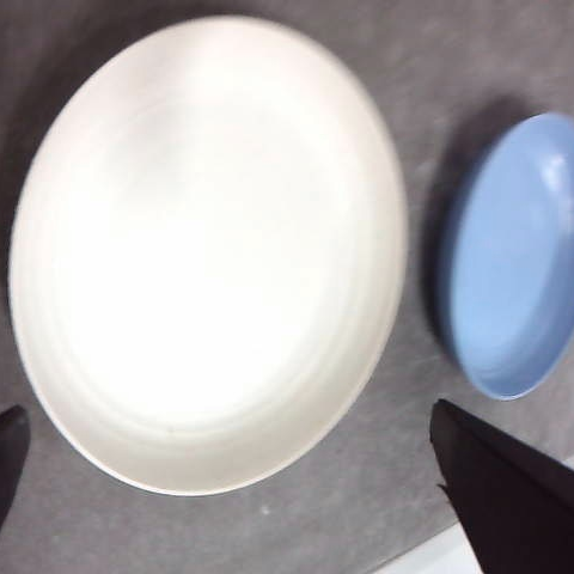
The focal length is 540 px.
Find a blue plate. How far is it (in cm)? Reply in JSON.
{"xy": [529, 256], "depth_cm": 41.4}
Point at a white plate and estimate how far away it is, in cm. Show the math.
Location: (206, 244)
Edge pixels: (131, 485), (284, 28)
Apparent size = sqrt((284 - 131)^2 + (485 - 28)^2) = 482 px
Actual size ≈ 20.3 cm
Depth = focal length * actual size / apparent size = 540 * 20.3 / 482 = 22.7 cm
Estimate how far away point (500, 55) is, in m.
0.364
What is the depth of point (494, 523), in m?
0.097
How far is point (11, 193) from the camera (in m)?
0.200
